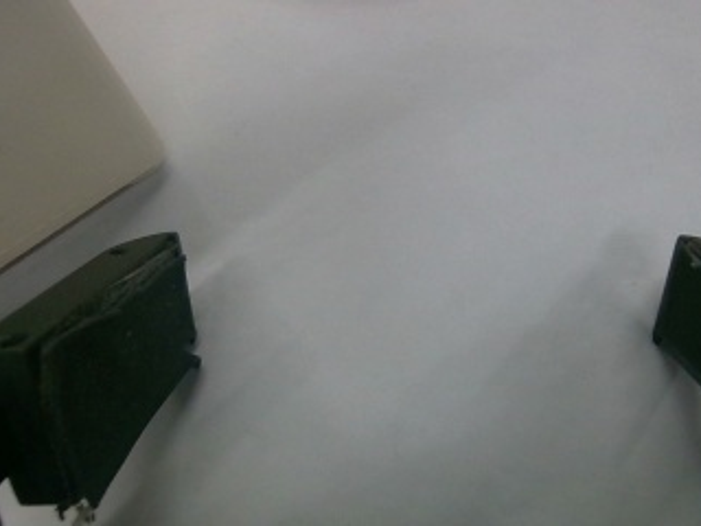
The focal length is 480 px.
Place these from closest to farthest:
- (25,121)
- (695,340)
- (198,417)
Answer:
(695,340)
(198,417)
(25,121)

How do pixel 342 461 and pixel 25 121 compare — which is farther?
pixel 25 121

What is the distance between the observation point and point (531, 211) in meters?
0.107

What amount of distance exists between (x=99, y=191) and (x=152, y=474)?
6.2 cm

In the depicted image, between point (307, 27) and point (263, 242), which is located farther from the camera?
point (307, 27)

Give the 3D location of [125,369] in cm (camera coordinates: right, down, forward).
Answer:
(-3.1, 1.5, 7.0)

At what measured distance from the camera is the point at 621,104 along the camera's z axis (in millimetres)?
118

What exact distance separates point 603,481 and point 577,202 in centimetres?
6.0

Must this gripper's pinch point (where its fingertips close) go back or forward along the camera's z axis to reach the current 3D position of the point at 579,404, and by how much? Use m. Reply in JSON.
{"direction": "back", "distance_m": 0.019}

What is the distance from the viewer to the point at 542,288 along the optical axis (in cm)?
10.0

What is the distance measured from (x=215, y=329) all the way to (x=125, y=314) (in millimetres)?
32

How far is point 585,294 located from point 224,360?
77 millimetres

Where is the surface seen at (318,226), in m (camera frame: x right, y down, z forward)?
(-0.007, -0.008, 0.108)

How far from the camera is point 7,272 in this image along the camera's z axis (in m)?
0.107

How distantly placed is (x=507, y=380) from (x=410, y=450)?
24 mm

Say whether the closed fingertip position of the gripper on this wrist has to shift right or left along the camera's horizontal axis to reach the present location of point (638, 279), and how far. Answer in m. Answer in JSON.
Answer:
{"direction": "right", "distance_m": 0.044}

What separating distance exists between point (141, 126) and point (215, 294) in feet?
0.159

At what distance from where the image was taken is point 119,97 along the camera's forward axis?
0.404ft

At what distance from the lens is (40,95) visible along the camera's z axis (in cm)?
12.3

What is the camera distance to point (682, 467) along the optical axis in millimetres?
86

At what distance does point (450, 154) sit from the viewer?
0.374 ft

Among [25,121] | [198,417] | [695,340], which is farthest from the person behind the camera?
[25,121]

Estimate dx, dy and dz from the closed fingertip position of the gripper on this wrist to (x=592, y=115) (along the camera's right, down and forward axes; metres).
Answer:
(0.043, -0.040, 0.007)

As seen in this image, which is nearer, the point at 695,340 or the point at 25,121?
the point at 695,340

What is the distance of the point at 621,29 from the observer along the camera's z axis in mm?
128

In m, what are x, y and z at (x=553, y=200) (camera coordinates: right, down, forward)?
(0.048, -0.015, 0.108)

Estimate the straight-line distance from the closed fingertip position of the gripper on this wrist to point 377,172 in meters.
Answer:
0.027
